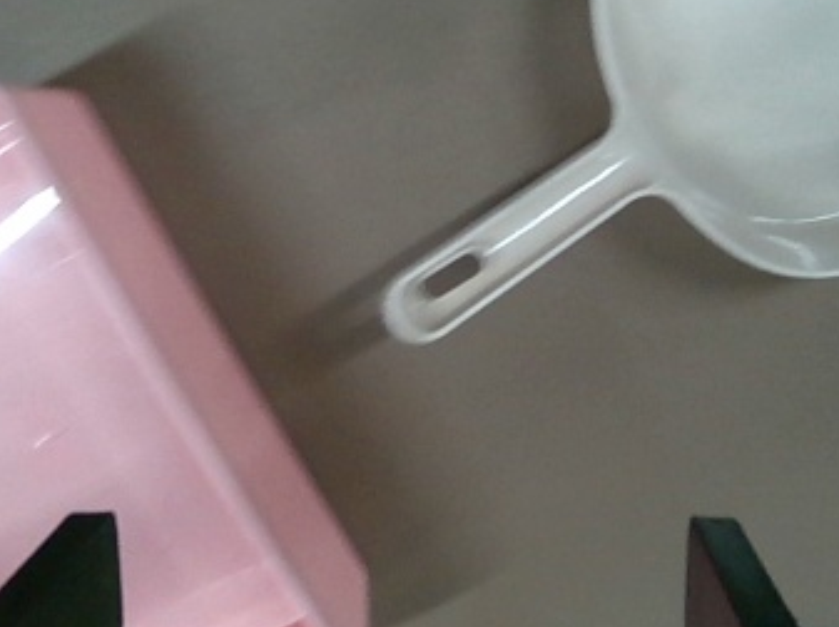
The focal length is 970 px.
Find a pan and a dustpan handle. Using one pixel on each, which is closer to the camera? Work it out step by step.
Pan: pixel (795, 98), depth ~ 46.6 cm
Dustpan handle: pixel (491, 255), depth ~ 40.7 cm
Depths: 40.7 < 46.6
Closer to the camera: dustpan handle
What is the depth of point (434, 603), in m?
0.51
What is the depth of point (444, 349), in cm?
48.8
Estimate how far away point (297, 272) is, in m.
0.48
